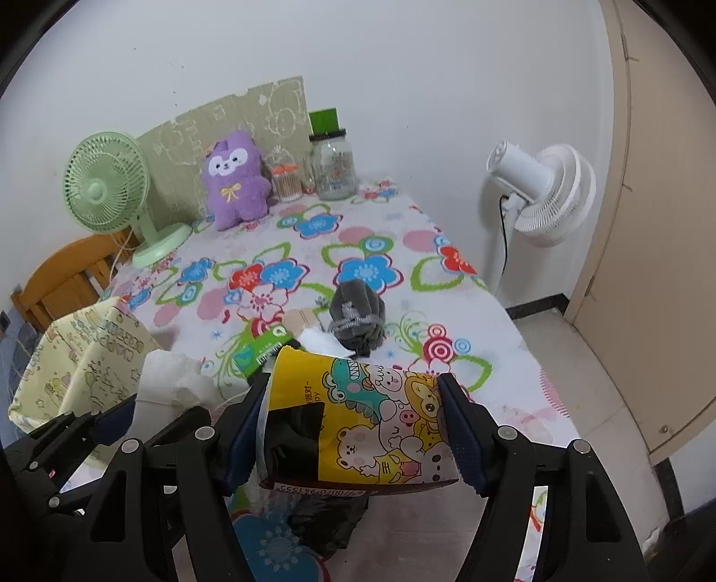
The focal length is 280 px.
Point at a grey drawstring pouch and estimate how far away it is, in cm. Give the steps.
Location: (356, 310)
Endpoints: (357, 279), (357, 354)
Size in pixels = 354 - 279 = 75 px
Physical size: about 6.3 cm
Depth = focal length * physical size / size in pixels = 280 * 6.3 / 75 = 23.5 cm
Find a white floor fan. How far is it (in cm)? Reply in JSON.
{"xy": [553, 186], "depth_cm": 47.5}
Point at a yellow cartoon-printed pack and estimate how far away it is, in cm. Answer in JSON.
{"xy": [341, 427], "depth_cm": 8.5}
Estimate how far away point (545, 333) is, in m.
1.065
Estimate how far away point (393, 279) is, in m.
0.313
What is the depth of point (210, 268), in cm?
40.1
